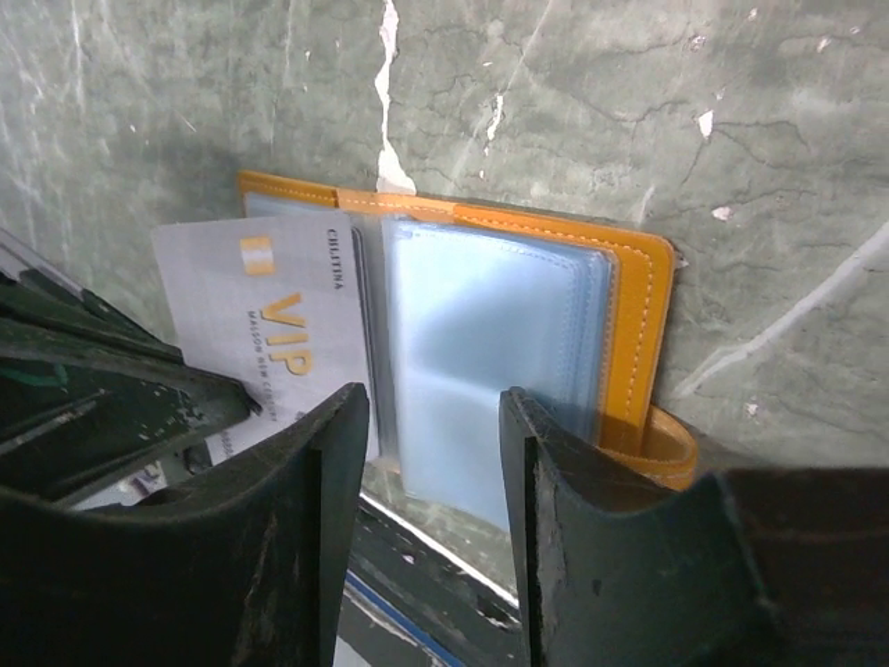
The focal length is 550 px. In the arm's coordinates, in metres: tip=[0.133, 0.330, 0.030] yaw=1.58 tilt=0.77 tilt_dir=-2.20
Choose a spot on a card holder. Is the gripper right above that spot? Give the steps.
Card holder: pixel (636, 434)
Spot straight below the gripper: (461, 379)
Error right in the picture ≈ 0.049 m
Error up in the picture ≈ 0.000 m
Picture right, in the arm's axes = (cos(yaw), sin(yaw)) = (cos(1.58), sin(1.58)) = (-0.009, 1.000)
Picture up, in the arm's axes = (-sin(yaw), cos(yaw)) = (-1.000, -0.009)
Move = error right × picture right + error up × picture up = 0.049 × (-0.009, 1.000) + 0.000 × (-1.000, -0.009) = (0.000, 0.049) m
New position = tip + move = (0.133, 0.330) + (0.000, 0.049) = (0.133, 0.379) m
Distance to move = √(0.000² + 0.049²) = 0.049 m
Lined up (within 0.02 m)? 0.049 ≥ 0.02, so no
